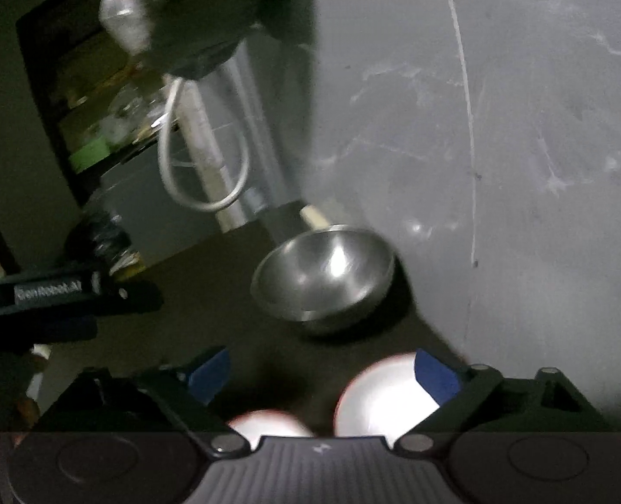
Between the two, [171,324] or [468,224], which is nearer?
[468,224]

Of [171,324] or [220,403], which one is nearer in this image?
[220,403]

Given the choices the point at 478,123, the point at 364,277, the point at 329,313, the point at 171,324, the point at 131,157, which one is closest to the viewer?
the point at 478,123

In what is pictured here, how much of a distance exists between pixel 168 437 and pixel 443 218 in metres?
0.172

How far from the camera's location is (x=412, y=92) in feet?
0.497

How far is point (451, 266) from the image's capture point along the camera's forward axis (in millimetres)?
186

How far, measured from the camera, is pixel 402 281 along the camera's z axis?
270 mm

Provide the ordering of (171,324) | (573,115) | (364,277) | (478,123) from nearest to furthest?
1. (573,115)
2. (478,123)
3. (364,277)
4. (171,324)

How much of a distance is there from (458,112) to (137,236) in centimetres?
112.0

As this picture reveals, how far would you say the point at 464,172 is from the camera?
5.60 inches

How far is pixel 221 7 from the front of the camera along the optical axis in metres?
0.232

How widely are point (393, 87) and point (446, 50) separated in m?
0.054

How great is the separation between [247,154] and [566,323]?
0.587 m

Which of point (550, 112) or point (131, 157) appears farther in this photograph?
point (131, 157)

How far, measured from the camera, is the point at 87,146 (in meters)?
1.386

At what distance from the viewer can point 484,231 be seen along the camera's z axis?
145 mm

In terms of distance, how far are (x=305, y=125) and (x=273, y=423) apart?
297 mm

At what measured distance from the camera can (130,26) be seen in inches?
9.37

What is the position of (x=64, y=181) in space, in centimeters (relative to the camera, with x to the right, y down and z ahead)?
(-141.2, -42.1, 141.2)

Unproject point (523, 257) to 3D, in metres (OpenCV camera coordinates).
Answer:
(0.096, 0.001, 0.123)

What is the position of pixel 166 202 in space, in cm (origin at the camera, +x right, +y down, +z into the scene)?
(-48.9, -17.1, 100.9)

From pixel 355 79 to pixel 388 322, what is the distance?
0.624 ft

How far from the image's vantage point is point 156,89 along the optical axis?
1.500 metres
